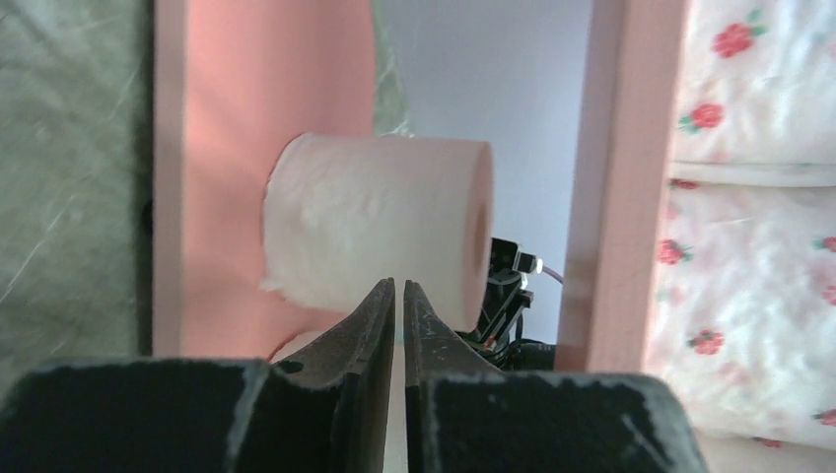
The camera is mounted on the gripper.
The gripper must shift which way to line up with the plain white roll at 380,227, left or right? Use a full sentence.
In the photo, the plain white roll at 380,227 is found to the left of the gripper.
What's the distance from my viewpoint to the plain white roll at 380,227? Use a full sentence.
The depth of the plain white roll at 380,227 is 195 mm.
